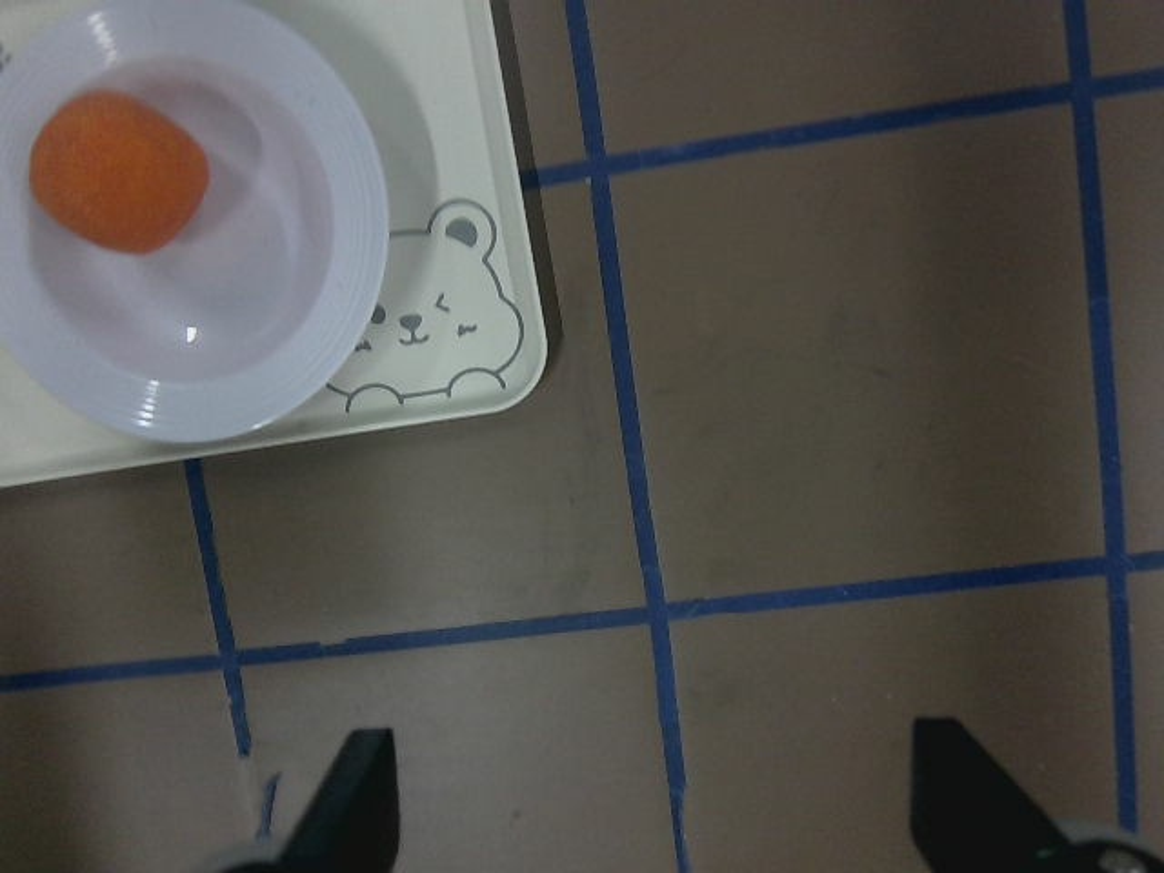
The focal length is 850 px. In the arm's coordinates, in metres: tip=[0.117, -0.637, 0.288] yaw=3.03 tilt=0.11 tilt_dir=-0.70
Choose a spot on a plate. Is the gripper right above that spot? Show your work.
Plate: pixel (195, 341)
Spot straight below the gripper: (659, 515)
Offset right in the picture ≈ -0.246 m
Offset up in the picture ≈ 0.098 m
Picture right, in the arm's axes = (cos(yaw), sin(yaw)) = (cos(3.03), sin(3.03)) = (-0.994, 0.111)
Picture up, in the arm's axes = (-sin(yaw), cos(yaw)) = (-0.111, -0.994)
Move = offset right × picture right + offset up × picture up = -0.246 × (-0.994, 0.111) + 0.098 × (-0.111, -0.994) = (0.234, -0.125) m
Target = tip + move = (0.117, -0.637) + (0.234, -0.125) = (0.351, -0.762) m
Length of the move = √(0.234² + (-0.125)²) = 0.265 m
Lined up (within 0.02 m)? 0.265 ≥ 0.02, so no
